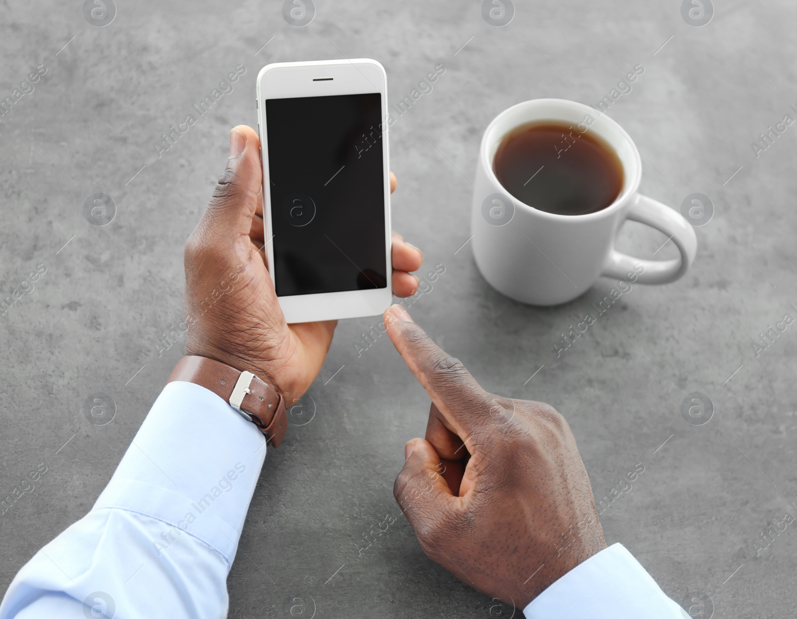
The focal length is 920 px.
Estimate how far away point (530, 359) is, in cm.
53.2
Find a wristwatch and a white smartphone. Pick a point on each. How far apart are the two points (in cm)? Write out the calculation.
Wristwatch: pixel (237, 393), depth ≈ 47.3 cm
White smartphone: pixel (327, 188), depth ≈ 48.8 cm
Offset in the image plane ≈ 11.6 cm
Depth offset = 48.8 − 47.3 = 1.5 cm
Total distance = √(offset in the image plane² + depth offset²) = √(11.6² + 1.5²) = 11.7 cm
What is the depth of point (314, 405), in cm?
51.7
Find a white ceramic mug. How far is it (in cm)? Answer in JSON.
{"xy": [565, 239], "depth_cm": 46.8}
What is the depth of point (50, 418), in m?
0.506
